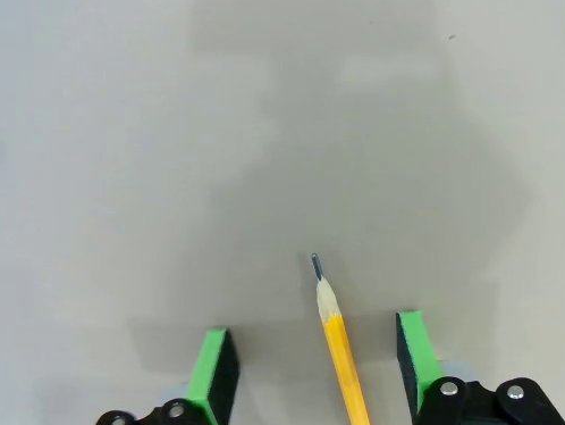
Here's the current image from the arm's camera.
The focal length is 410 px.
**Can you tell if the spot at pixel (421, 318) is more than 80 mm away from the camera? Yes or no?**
yes

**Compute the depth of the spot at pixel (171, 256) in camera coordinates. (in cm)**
14.8

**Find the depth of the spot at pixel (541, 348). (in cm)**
14.4

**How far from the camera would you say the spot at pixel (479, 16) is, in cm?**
11.3

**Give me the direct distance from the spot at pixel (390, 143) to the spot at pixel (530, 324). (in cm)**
9.5

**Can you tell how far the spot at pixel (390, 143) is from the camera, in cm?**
12.9

